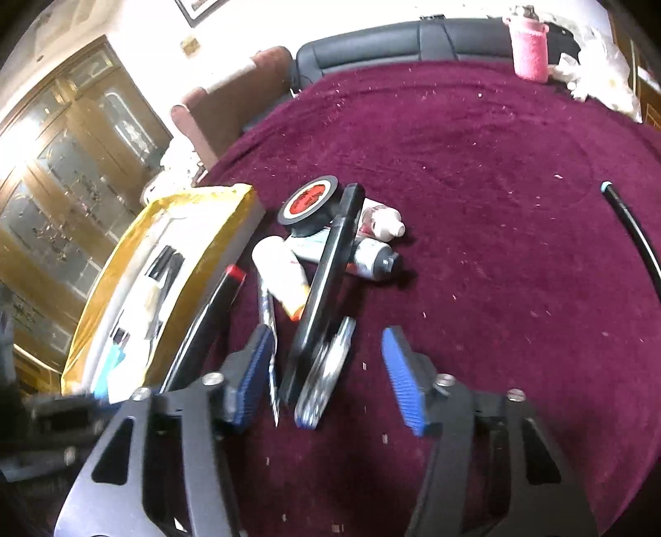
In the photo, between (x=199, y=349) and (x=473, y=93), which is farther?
(x=473, y=93)

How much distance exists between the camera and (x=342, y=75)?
52.1 cm

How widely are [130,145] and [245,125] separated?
212.6 cm

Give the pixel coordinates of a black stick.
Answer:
(632, 227)

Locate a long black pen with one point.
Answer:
(331,264)

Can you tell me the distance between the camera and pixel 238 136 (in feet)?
4.105

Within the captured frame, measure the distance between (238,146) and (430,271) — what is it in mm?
401

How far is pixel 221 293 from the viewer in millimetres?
137

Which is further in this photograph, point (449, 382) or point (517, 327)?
point (517, 327)

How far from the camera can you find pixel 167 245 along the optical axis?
0.262 metres

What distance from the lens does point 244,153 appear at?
377 mm

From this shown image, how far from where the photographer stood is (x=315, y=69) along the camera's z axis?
1.207 meters

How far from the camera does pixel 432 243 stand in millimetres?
165

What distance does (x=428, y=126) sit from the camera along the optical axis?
0.253 metres

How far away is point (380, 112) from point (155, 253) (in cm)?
36.8

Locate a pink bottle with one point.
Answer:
(531, 50)

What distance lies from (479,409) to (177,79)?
312.4 centimetres

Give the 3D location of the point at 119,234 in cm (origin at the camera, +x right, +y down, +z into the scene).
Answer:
(-240.2, -41.0, 217.7)

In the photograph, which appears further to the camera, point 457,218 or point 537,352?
point 457,218

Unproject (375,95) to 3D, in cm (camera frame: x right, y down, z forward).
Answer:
(8.3, -30.2, 36.1)
